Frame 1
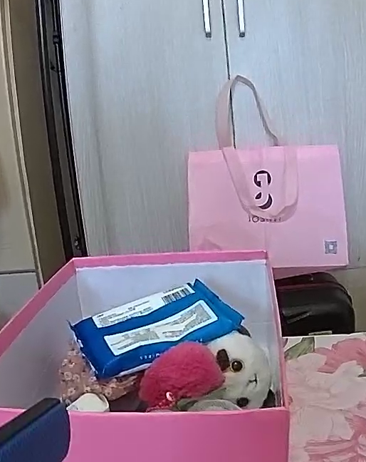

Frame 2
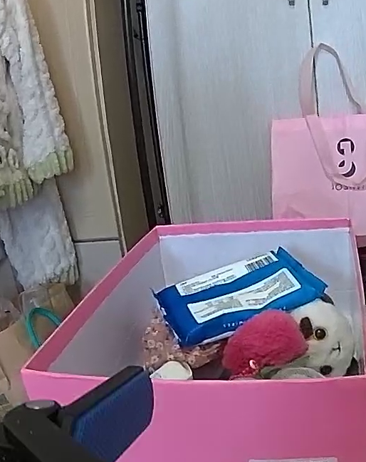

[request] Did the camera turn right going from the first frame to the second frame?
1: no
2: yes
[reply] 1
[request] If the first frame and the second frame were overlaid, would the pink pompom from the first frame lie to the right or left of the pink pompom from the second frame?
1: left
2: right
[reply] 1
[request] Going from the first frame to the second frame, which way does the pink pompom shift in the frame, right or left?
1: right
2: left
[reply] 1
